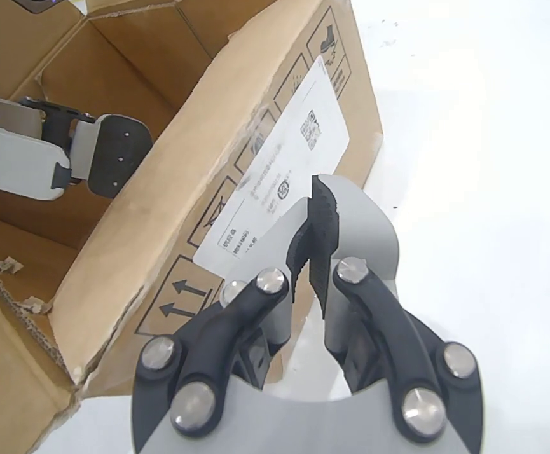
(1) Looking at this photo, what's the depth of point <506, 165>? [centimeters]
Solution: The distance between the lens and point <506, 165> is 20.8 cm.
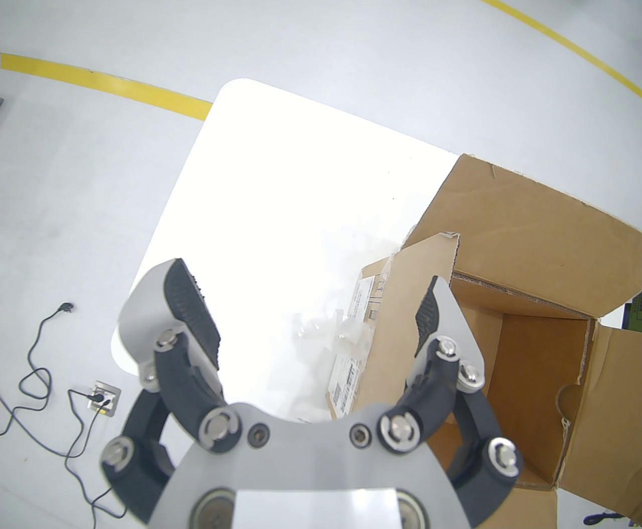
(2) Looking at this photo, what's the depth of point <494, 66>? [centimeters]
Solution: The distance between the lens and point <494, 66> is 135.4 cm.
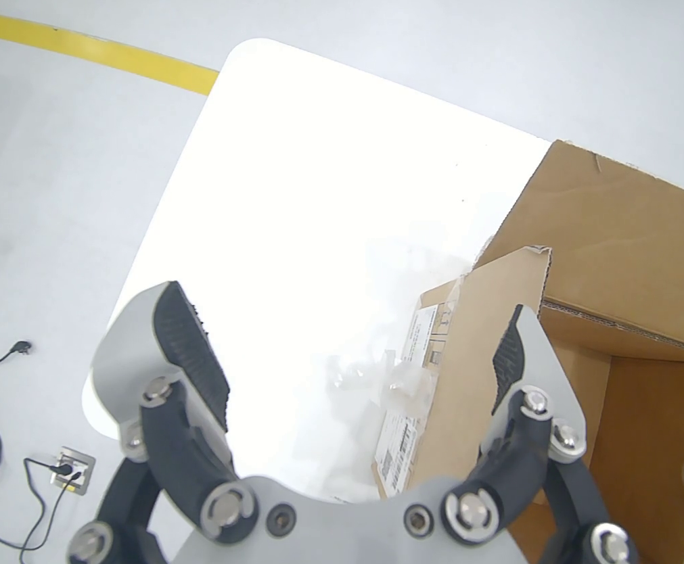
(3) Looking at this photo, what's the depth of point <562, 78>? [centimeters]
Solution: The distance between the lens and point <562, 78> is 127.0 cm.
